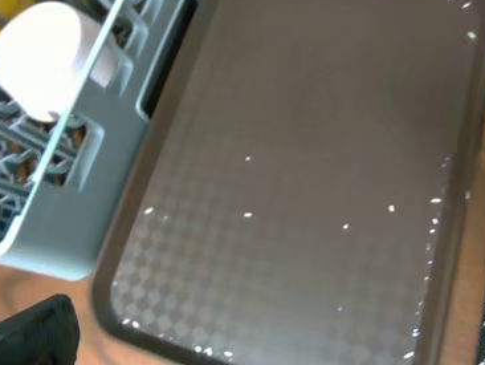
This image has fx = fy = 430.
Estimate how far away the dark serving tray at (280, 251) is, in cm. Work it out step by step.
Real size ≈ 30.2 cm
Opposite edges: (144, 146), (464, 208)
Size in pixels = sqrt((464 - 144)^2 + (208 - 146)^2) = 326 px
Distance = focal length * real size / size in pixels = 430 * 30.2 / 326 = 39.8 cm
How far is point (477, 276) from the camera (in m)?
0.33
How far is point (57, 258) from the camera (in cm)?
36.8
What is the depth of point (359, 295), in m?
0.34
